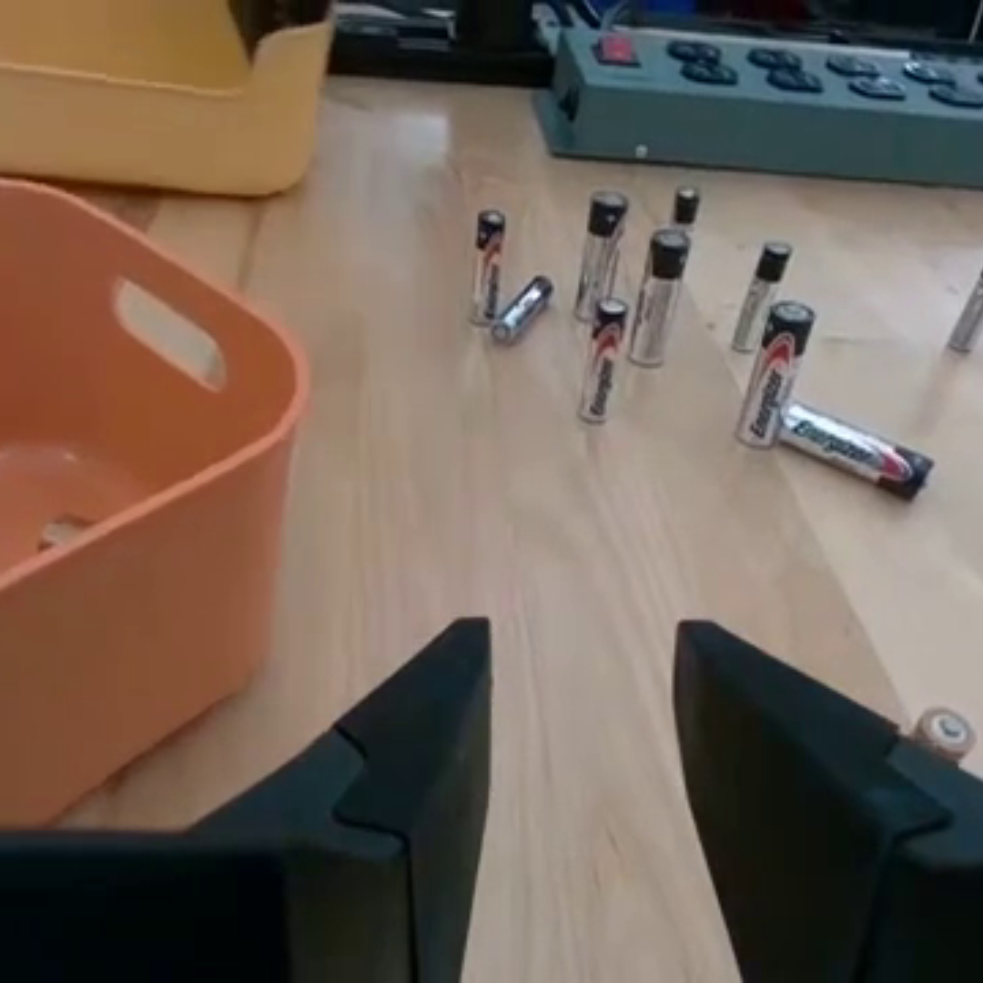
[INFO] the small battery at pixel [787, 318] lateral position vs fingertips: right 7.7 cm
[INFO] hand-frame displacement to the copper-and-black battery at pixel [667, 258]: right 4.5 cm / up 2.5 cm / forward 22.4 cm
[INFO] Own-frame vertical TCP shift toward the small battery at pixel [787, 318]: up
